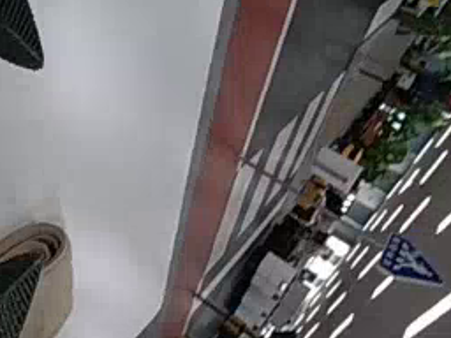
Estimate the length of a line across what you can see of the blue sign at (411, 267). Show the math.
True size ≈ 24.3 cm
Edges: (405, 281), (419, 252)
Size in the image = √((419 − 405)² + (281 − 252)²) = 32 px
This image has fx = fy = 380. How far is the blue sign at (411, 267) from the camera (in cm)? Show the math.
Depth = focal length × true size / size in the image = 380 × 24.3 / 32 = 288.6 cm
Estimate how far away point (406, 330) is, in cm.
439.8
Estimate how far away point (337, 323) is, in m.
6.086
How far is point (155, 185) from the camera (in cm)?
58.4
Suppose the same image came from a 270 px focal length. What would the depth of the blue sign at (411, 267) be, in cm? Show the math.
Depth = focal length × true size / size in the image = 270 × 24.3 / 32 = 205.0 cm
